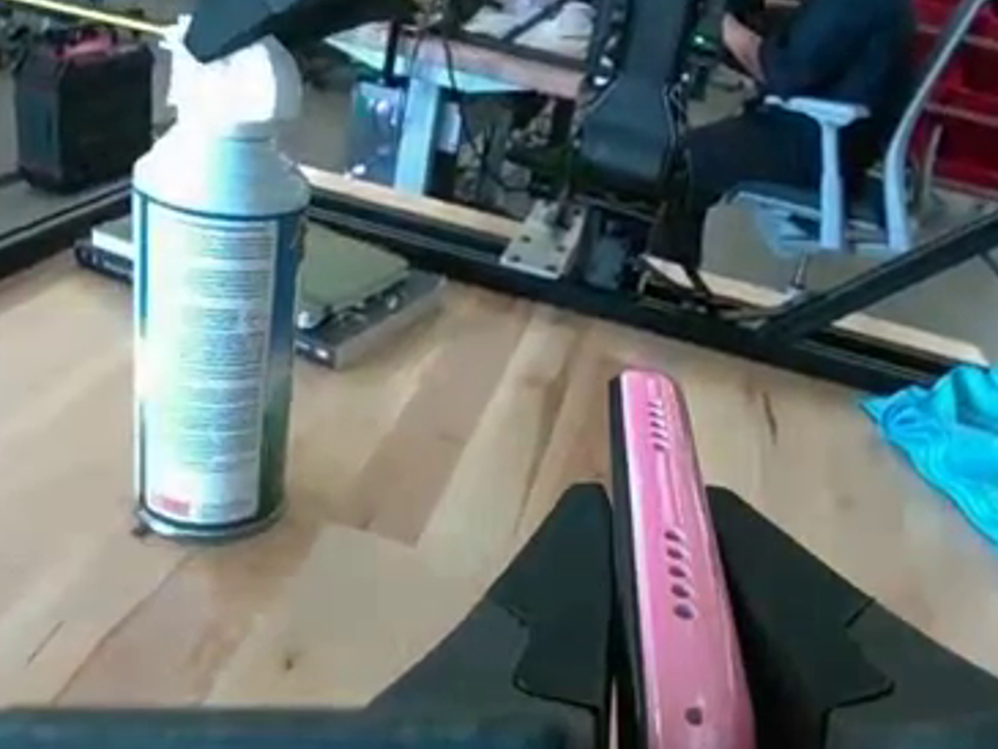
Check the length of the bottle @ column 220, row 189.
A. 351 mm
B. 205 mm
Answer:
B
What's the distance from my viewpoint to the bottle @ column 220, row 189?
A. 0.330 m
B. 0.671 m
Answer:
A
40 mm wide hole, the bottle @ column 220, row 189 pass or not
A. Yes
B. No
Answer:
B
